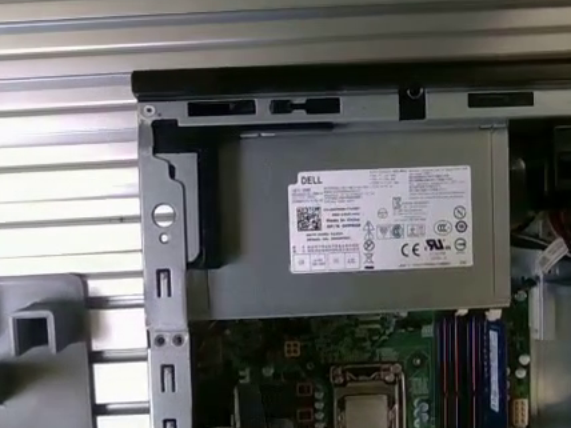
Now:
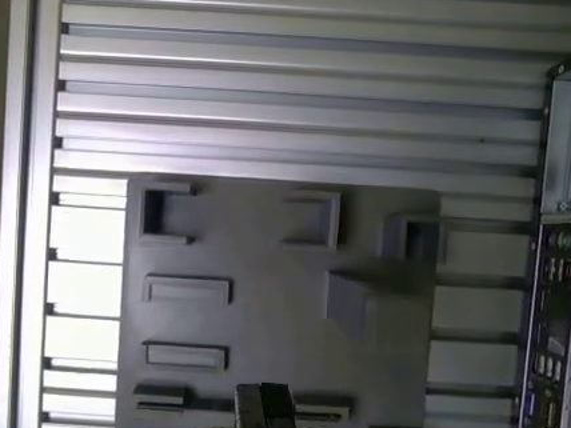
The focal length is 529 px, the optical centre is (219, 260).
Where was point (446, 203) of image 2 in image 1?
[93, 284]
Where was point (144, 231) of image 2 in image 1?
out of view
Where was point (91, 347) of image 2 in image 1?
out of view
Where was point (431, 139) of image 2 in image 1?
[67, 223]
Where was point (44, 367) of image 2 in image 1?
out of view
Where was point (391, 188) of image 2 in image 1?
[31, 277]
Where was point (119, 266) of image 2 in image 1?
out of view
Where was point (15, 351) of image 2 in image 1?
out of view
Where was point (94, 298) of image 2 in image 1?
out of view
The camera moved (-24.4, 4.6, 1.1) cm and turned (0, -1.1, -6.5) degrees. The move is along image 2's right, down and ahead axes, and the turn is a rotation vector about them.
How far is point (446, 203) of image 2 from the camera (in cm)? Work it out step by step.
In image 1: (93, 284)
Lens distortion: small
Corrected for the turn = (93, 284) rotated by (0, 1.1, 6.5) degrees = (102, 270)
Disparity in x = 102 − 446 = -344 px
Pixels from centre = 102 − 219 = -117 px
Depth = (focal length × move right − pixels from centre × move ahead) ÷ disparity = (529 × (-24.4) − (-117) × 1.1) ÷ (-344) = (-12907.6 − (-128.7)) ÷ (-344) = -12778.9 ÷ (-344) = 37.1 cm
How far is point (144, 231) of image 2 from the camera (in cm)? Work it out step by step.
In image 1: out of view, so can't triangulate
Estimated depth ≈ 33.4 cm
